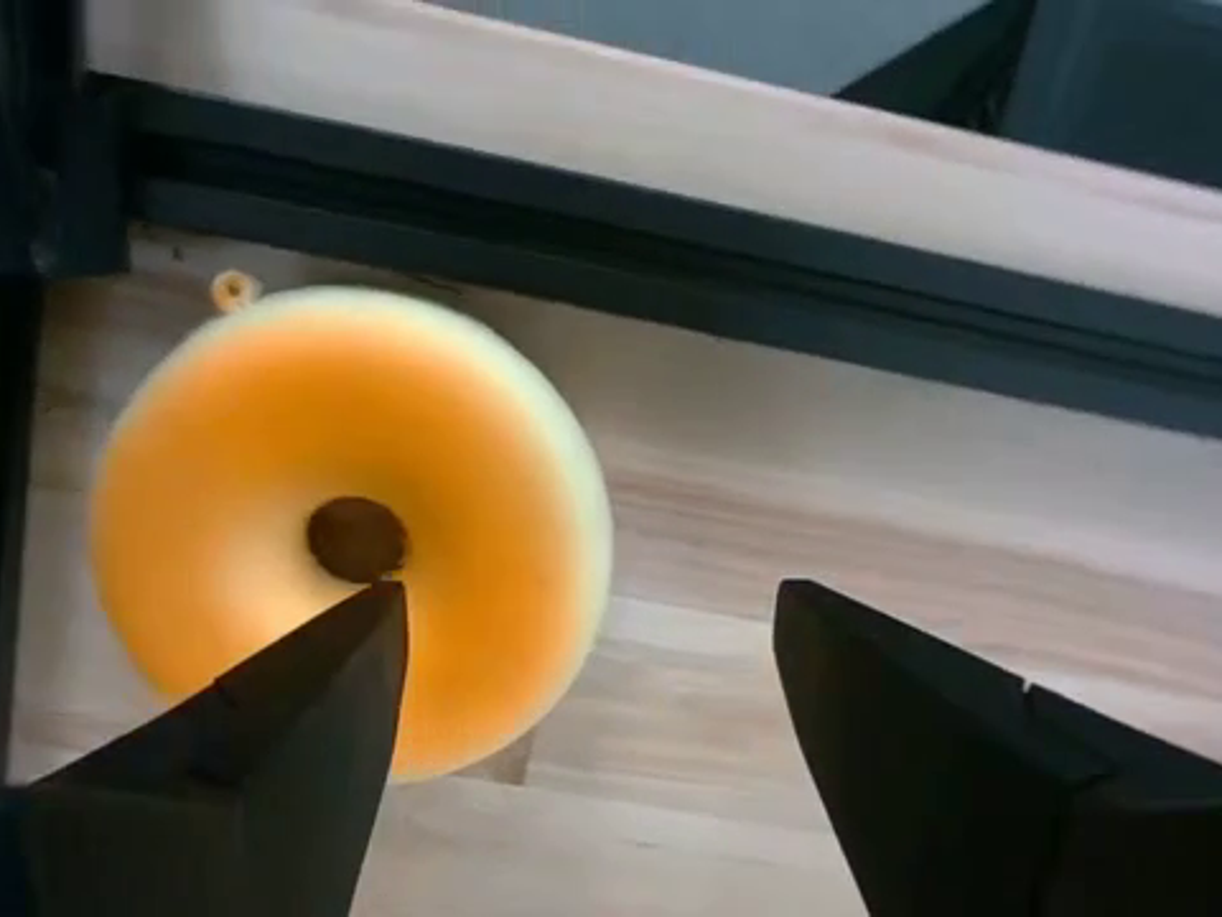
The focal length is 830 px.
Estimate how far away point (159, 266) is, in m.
0.14
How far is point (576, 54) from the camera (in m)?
0.13
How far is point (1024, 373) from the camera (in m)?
0.13
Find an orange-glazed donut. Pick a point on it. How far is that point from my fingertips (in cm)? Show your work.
Where the fingertips would meet: at (598, 610), depth ≈ 11.0 cm
Orange-glazed donut: at (347, 561), depth ≈ 12.6 cm
Ahead = object depth - fingertip depth = 12.6 - 11.0 = 1.6 cm
Right of the fingertips ≈ -3.7 cm
Down from the fingertips ≈ -0.5 cm
Distance = √(ahead² + right² + down²) = √(1.6² + (-3.7)² + (-0.5)²) = 4.1 cm
